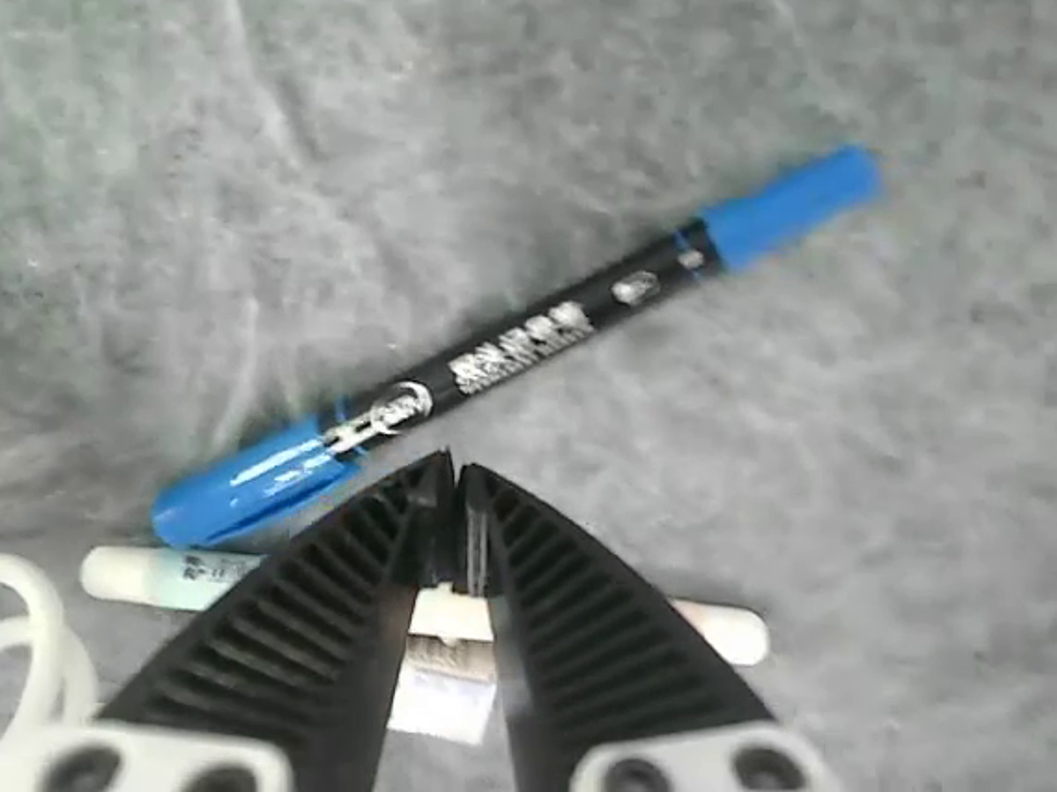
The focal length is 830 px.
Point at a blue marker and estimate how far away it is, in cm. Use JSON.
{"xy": [516, 347], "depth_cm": 14.8}
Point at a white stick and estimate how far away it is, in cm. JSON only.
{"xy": [147, 572], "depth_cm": 16.9}
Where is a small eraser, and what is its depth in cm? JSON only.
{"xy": [442, 689], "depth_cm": 17.5}
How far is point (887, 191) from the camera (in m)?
0.14
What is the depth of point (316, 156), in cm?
13.7
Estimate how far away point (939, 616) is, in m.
0.18
